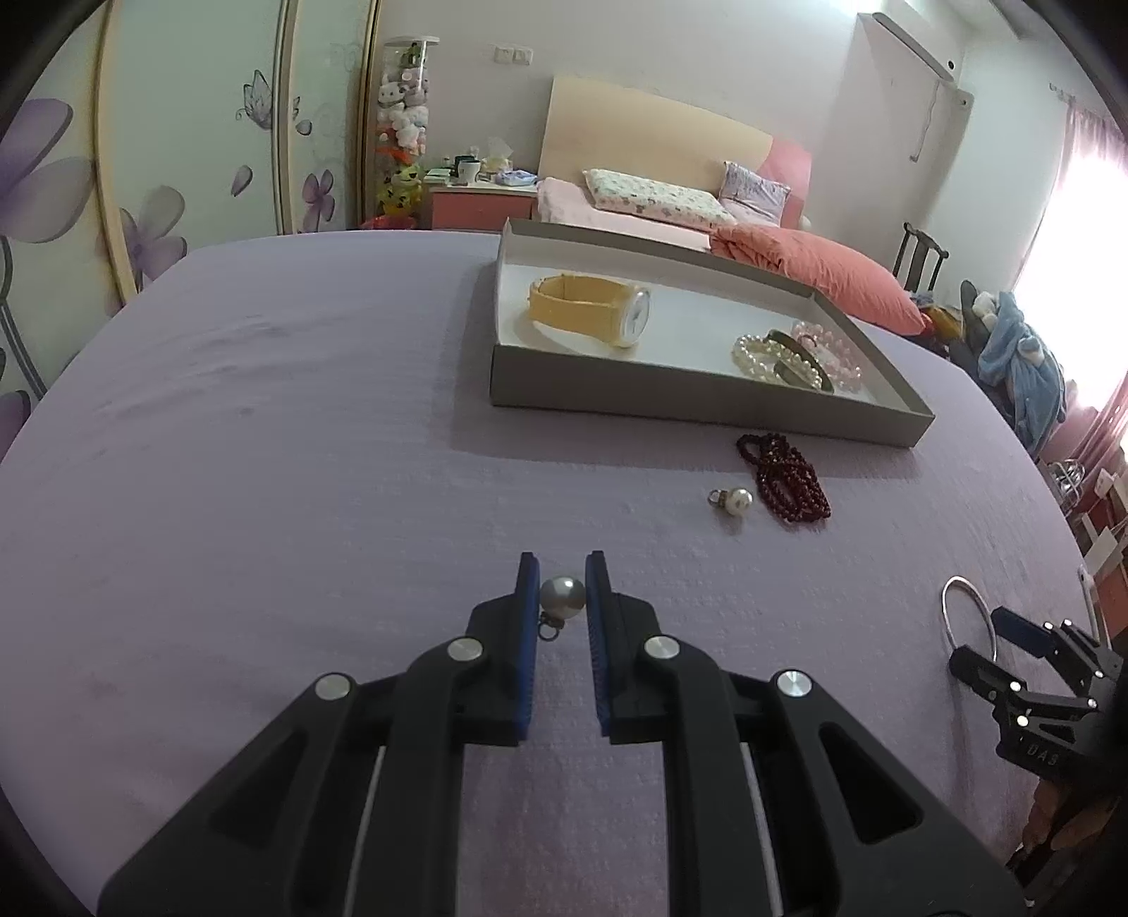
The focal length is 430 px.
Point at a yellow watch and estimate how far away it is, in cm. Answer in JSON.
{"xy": [605, 310], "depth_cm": 23.2}
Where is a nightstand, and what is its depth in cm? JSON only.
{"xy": [483, 205], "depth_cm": 159.6}
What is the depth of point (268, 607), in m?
0.121
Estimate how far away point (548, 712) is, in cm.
11.9
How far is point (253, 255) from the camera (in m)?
0.306
